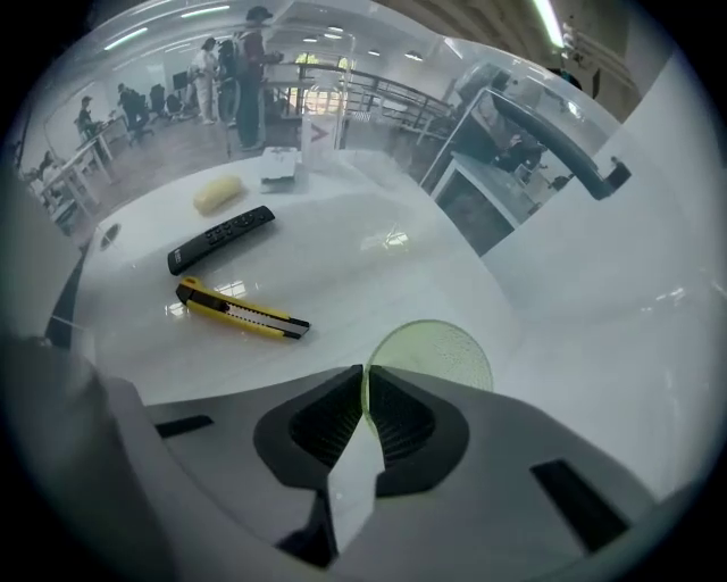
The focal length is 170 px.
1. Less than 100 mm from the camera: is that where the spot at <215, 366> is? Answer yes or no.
no
